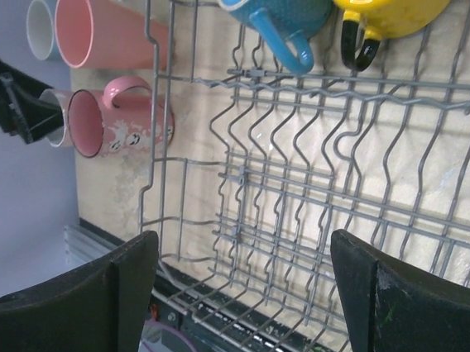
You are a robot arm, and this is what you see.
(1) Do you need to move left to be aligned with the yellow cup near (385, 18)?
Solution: Nope.
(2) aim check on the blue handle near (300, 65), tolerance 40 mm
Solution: Nope.
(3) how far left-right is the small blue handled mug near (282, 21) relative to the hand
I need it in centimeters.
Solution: 3.3 cm right.
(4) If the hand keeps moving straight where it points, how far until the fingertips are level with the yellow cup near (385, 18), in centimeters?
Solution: 17.7 cm.
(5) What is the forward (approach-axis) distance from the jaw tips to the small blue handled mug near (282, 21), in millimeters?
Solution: 220 mm.
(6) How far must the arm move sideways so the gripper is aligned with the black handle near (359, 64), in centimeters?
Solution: 10.1 cm right.
